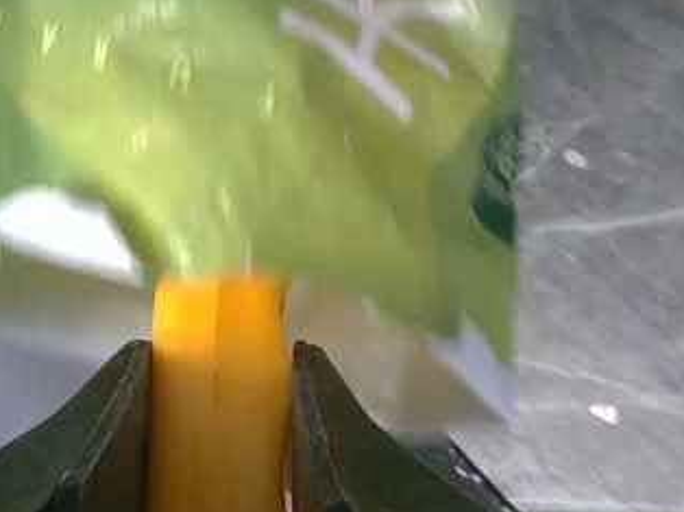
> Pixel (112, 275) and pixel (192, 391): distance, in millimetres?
22 millimetres
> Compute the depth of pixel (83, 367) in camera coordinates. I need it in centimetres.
50.5 centimetres
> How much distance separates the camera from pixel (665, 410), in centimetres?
32.6 centimetres
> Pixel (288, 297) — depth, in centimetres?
13.6 centimetres
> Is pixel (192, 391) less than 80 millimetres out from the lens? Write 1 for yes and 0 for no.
0
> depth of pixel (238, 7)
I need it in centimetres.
13.2 centimetres
